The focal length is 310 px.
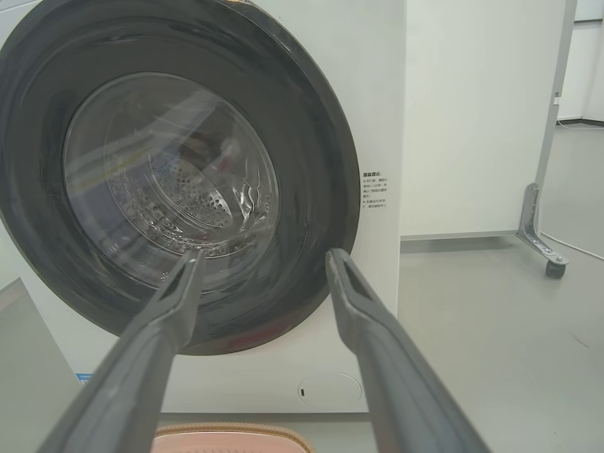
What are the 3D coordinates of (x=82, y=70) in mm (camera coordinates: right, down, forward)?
(-251, -179, 342)

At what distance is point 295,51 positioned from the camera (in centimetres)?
33.5

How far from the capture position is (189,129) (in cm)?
40.5

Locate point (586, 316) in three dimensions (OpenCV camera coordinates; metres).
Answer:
(0.726, 0.230, 0.799)

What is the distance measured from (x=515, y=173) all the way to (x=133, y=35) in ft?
3.621

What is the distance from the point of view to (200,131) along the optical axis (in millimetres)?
406

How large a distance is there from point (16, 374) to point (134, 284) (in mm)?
740

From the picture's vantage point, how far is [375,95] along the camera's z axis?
1.228ft

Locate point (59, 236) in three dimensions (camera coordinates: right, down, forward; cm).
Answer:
(-35.7, 1.4, 42.4)

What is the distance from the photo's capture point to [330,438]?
1.822 feet

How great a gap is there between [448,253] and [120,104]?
1133mm

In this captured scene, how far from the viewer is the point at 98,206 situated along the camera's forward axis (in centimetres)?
43.9

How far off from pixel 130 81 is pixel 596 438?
0.907 meters

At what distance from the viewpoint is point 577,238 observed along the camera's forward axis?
1157 mm

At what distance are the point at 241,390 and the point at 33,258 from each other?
40.3 centimetres

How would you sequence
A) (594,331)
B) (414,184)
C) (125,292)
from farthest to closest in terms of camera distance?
(414,184), (594,331), (125,292)

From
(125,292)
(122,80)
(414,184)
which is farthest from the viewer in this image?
(414,184)

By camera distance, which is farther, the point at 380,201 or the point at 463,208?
the point at 463,208

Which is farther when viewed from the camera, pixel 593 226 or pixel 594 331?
pixel 593 226

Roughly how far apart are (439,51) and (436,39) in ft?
0.108

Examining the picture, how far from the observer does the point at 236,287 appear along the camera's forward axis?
45.9 centimetres

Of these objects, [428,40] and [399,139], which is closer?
[399,139]

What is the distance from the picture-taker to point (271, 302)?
449 millimetres
